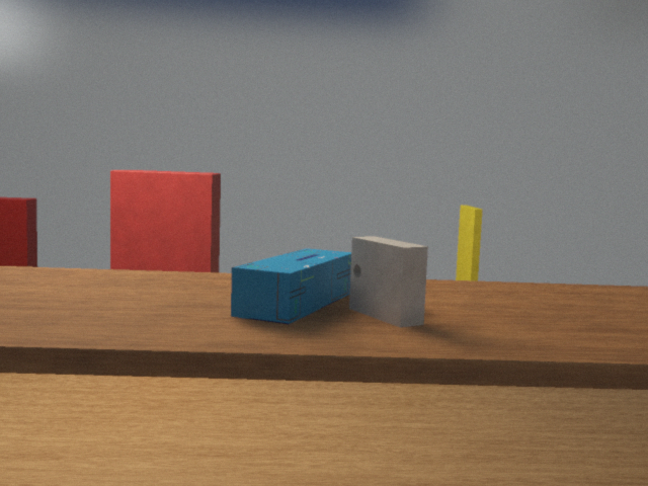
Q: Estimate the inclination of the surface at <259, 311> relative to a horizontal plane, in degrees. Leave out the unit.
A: 90
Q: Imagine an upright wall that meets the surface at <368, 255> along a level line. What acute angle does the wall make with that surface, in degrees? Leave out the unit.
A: 0
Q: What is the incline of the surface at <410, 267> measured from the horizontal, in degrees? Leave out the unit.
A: 90
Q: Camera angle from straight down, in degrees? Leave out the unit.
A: 83
